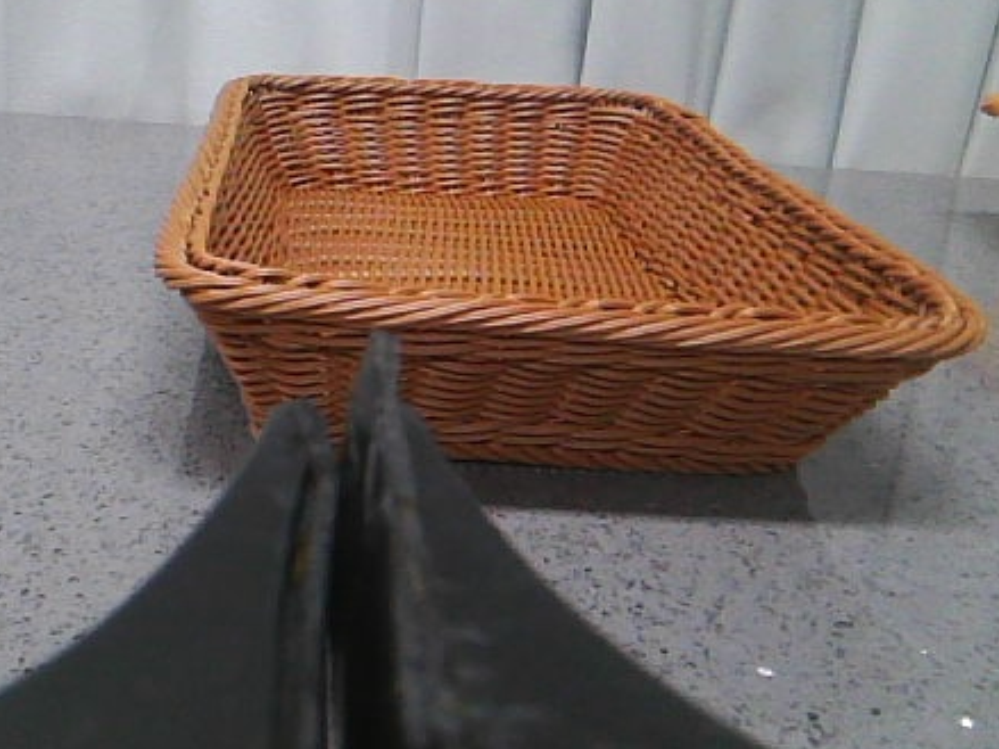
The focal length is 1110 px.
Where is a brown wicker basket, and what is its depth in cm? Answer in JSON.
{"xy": [501, 262], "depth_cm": 51.2}
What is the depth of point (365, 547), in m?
0.098
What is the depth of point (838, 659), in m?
0.275
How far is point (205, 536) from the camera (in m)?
0.089
